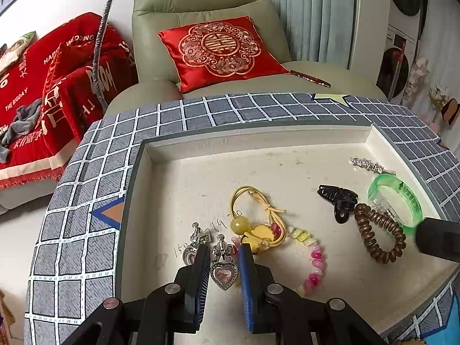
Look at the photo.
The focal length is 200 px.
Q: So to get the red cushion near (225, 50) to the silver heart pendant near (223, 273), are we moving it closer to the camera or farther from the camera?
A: closer
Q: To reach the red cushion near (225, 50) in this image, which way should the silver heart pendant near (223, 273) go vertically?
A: up
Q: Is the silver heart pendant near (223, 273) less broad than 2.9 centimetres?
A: yes
